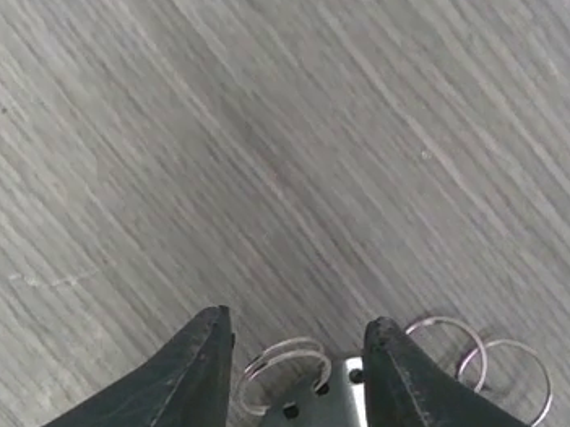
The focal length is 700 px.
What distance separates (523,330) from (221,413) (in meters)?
0.084

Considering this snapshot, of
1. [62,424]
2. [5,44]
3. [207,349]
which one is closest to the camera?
[62,424]

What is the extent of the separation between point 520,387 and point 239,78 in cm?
10.4

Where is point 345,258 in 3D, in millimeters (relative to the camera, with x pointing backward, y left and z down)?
(-170, -15, 11)

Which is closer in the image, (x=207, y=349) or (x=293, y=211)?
(x=207, y=349)

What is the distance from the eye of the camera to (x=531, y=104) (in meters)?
0.175

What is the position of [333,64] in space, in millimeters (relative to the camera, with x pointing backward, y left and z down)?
(-170, -12, -36)

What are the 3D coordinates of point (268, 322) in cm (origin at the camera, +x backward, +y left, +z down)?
(-16.7, 0.4, 2.6)

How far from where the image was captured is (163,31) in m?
0.165

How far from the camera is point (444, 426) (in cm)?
8.4

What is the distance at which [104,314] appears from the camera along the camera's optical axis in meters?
0.163

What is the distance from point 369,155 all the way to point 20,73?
0.270 ft

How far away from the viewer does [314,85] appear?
16.9cm

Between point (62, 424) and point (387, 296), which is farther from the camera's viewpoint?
point (387, 296)

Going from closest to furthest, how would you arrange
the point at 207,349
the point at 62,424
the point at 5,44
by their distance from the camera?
the point at 62,424 < the point at 207,349 < the point at 5,44

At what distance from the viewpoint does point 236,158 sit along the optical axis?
167mm

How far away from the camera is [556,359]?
176 mm

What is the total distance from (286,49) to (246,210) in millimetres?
39

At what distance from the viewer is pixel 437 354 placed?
0.565ft

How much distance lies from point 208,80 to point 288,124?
0.069 ft

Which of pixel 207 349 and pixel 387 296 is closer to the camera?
pixel 207 349

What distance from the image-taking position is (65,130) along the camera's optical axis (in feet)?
0.533

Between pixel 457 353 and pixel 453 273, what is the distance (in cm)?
2.0
